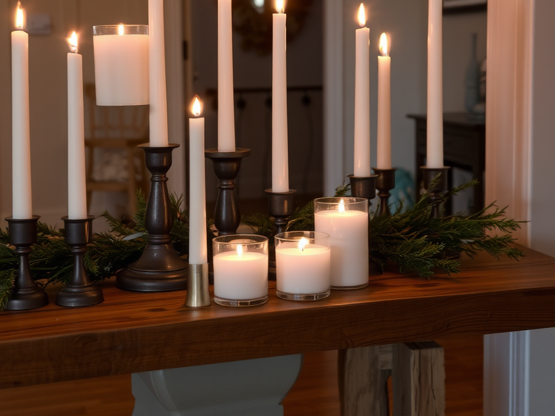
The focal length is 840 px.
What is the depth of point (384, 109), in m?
1.524
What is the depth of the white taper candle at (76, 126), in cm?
120.1
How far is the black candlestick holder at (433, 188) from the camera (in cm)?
147.0
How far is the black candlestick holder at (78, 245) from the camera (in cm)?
121.9
